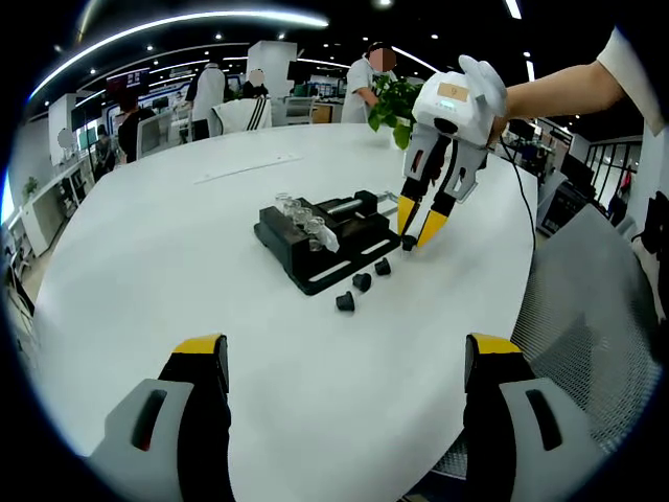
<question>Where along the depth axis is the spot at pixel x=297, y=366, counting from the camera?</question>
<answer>The spot at pixel x=297, y=366 is at a depth of 15.1 cm.</answer>
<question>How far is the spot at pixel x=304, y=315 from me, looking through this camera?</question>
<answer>The z-distance from the camera to the spot at pixel x=304, y=315 is 19.2 cm.</answer>
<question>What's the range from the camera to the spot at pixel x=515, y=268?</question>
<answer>The camera sees the spot at pixel x=515, y=268 at a depth of 27.5 cm.</answer>
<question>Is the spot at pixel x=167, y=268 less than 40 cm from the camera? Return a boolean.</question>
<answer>true</answer>
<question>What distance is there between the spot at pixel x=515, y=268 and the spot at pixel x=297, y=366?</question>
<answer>The straight-line distance between the spot at pixel x=515, y=268 and the spot at pixel x=297, y=366 is 34.2 cm.</answer>
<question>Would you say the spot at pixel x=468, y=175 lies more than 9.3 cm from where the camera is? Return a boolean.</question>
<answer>true</answer>
